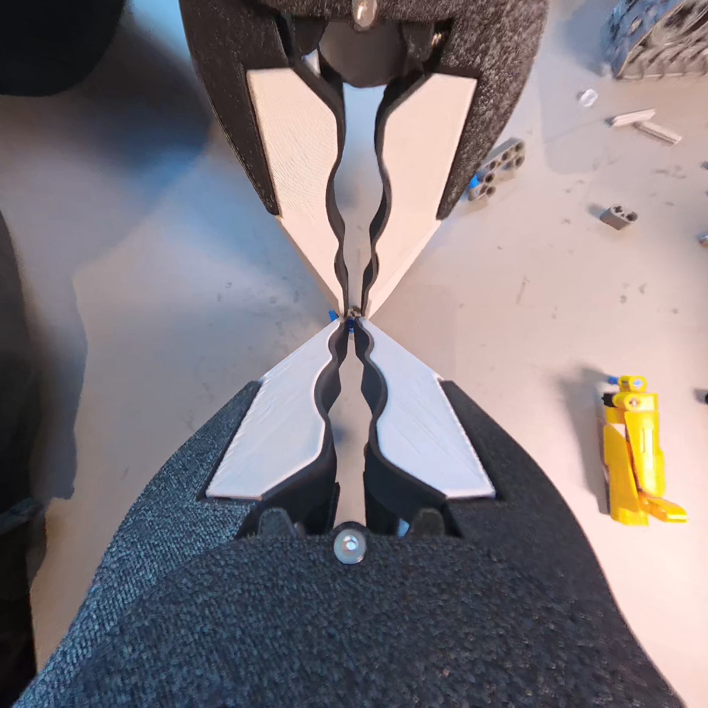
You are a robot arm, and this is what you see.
is the point at (72,600) closer than 310 mm to the camera

yes

What's the distance from my viewpoint to the point at (479,457)? Measure in millimeters. Digits only.

72

is the point at (650,77) nearer to camera compared to the point at (484,415)

no

Determine whether the point at (429,483) is positioned farther from the camera than the point at (44,499).

no

How far away from the viewer does the point at (233,238) sit? Measure in millimeters. Digits only.

186

